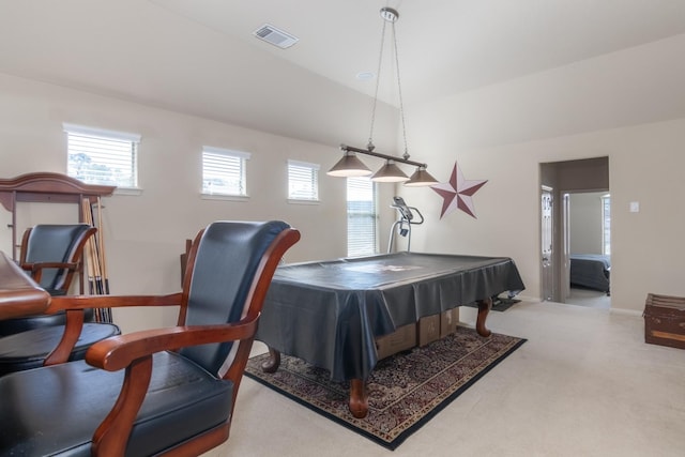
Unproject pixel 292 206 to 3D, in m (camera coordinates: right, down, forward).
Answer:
(-0.75, -0.34, 5.38)

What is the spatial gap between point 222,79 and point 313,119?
1.54m

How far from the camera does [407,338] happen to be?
3223 mm

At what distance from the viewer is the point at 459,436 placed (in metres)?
2.06

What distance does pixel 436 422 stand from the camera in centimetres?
220

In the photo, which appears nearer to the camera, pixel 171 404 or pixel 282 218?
pixel 171 404

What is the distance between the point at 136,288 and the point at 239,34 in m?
2.86

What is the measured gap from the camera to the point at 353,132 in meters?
5.95

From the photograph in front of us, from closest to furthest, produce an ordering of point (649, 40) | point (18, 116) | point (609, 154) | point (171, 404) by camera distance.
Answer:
point (171, 404), point (18, 116), point (649, 40), point (609, 154)

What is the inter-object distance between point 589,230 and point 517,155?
5.00m

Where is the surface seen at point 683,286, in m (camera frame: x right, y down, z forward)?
(4.11, 0.70, 4.29)

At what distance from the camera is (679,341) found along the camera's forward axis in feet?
11.2

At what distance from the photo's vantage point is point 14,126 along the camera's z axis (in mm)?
3123

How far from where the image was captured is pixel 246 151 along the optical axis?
4.83 metres

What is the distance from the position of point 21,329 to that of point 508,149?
238 inches

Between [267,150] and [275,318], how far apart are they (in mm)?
3167

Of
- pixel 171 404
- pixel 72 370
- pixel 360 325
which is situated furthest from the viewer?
pixel 360 325

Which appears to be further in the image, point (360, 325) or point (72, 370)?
point (360, 325)

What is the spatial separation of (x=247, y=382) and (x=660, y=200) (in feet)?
17.1

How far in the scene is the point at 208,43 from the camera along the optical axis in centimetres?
358

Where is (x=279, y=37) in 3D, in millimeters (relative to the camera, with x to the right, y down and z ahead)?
(-647, -1968, 3678)

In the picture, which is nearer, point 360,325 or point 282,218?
point 360,325

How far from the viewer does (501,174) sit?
227 inches
